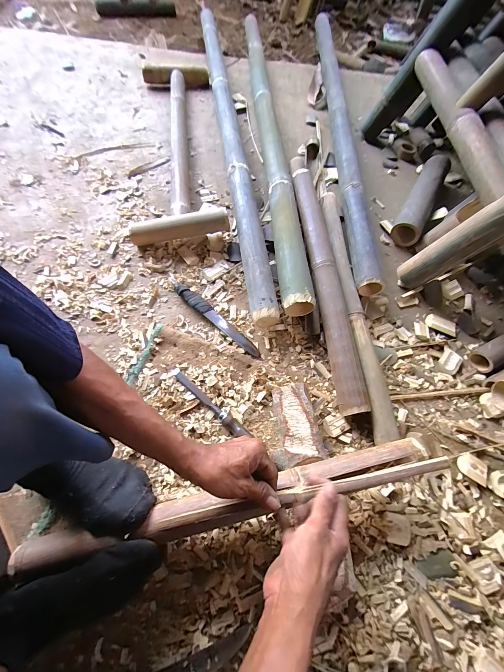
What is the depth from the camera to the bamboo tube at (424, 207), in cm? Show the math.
Edges: (444, 155), (399, 247)
True span across the line of sight ≈ 30.3 cm
Span in pixels = √((444 − 399)² + (247 − 155)²) = 102 px
Focal length ≈ 270 px
Distance from the camera = focal length × true span ÷ span in pixels = 270 × 30.3 ÷ 102 = 80.2 cm
